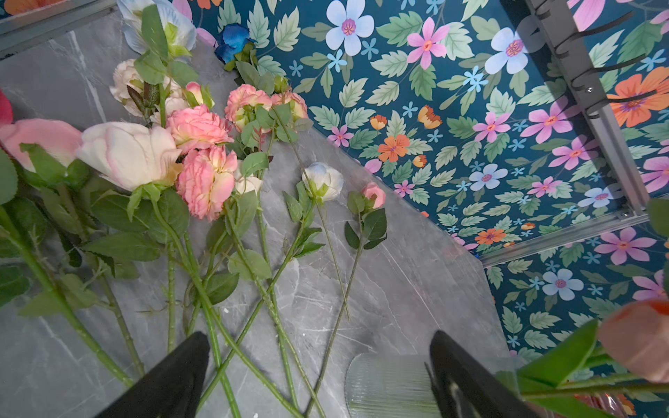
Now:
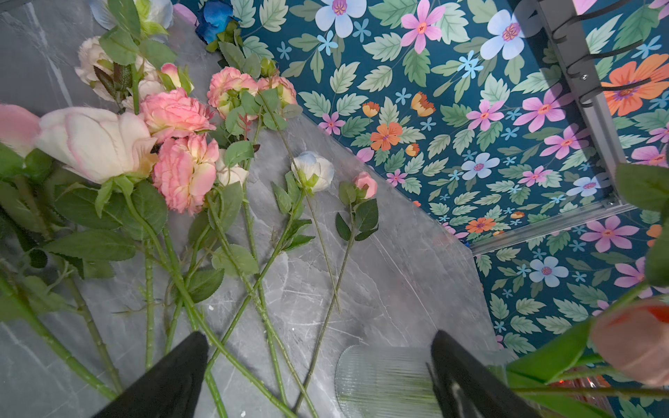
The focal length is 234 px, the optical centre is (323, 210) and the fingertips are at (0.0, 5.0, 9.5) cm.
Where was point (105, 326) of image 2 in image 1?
[131, 323]
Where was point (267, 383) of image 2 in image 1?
[279, 386]
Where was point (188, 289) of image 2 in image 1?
[206, 292]
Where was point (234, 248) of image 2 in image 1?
[249, 254]
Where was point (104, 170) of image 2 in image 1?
[135, 178]
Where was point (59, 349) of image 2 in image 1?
[91, 343]
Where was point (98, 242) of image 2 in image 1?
[128, 244]
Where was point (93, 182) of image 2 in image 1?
[125, 189]
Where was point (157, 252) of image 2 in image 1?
[179, 255]
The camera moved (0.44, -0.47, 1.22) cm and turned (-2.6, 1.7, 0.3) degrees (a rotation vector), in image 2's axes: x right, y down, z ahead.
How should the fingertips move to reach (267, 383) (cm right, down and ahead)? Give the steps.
In image 1: (279, 386)
Lens distortion: small
Corrected for the turn = (279, 386) rotated by (2.6, -1.7, -0.3) degrees = (274, 371)
Disparity in y = 371 - 383 = -12 px
Pixels from centre = 371 - 210 = 161 px
Depth = (focal length * move down - pixels from centre * move ahead) / disparity = (234 * (-0.47) - 161 * 1.22) / (-12) = (-109.98 - 196.42) / (-12) = -306.4 / (-12) = 25.5 cm
Right of the camera ≈ -6.1 cm
Down from the camera ≈ 17.7 cm
From the fingertips = (right, down, depth) - fingertips = (-6.1, 17.7, 25.5) - (0.0, 5.0, 9.5) = (-6.1, 12.7, 16.0) cm
Between the fingers? no
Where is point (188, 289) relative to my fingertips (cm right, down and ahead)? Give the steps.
In image 1: (206, 292)
Lens distortion: small
Corrected for the turn = (206, 292) rotated by (2.6, -1.7, -0.3) degrees = (199, 282)
Disparity in x = 199 - 188 = 11 px
Pixels from centre = 199 - 323 = -124 px
Depth = (focal length * move right - pixels from centre * move ahead) / disparity = (234 * 0.44 - (-124) * 1.22) / 11 = (102.96 - (-151.28)) / 11 = 254.24 / 11 = 23.1 cm
Right of the camera ≈ -13.4 cm
Down from the camera ≈ 7.4 cm
From the fingertips = (right, down, depth) - fingertips = (-13.4, 7.4, 23.1) - (0.0, 5.0, 9.5) = (-13.4, 2.4, 13.6) cm
Between the fingers? no
